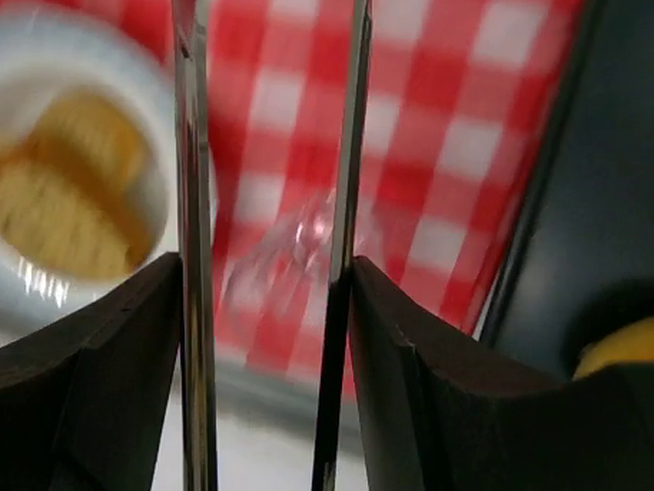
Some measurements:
> How far would the fingers have to move in a straight line to touch the black tray at (621, 241) (metres)? Tell me briefly.
I estimate 0.260 m.
